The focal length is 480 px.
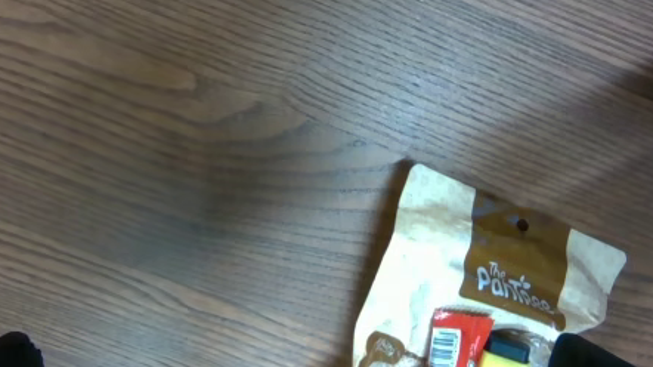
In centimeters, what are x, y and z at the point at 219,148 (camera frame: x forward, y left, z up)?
(27.7, 6.3, 2.0)

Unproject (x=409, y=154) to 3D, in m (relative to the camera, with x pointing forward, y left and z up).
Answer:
(0.288, -0.048, 0.017)

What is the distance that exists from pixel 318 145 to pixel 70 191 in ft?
0.493

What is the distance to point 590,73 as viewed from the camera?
0.947 ft

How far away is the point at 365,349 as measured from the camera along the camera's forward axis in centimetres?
28.3

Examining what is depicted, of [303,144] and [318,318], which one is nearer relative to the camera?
[303,144]

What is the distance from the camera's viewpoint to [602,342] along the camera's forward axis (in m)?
0.323

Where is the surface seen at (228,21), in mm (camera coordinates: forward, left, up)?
(264, 55, 90)

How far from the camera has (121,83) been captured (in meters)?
0.265

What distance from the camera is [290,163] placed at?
0.282m

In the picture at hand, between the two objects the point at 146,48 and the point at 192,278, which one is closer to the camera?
the point at 146,48

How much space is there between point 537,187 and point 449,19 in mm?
112

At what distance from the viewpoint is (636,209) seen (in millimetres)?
307

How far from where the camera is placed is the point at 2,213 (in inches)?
10.70

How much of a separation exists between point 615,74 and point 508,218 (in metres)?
0.102

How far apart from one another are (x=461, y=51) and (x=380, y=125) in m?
0.061

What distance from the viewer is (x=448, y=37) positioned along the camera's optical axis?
0.277 metres

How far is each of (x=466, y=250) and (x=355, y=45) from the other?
0.423 ft

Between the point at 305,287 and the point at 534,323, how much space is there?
5.16 inches

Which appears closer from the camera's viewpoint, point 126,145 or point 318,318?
point 126,145

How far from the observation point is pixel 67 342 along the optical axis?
291mm
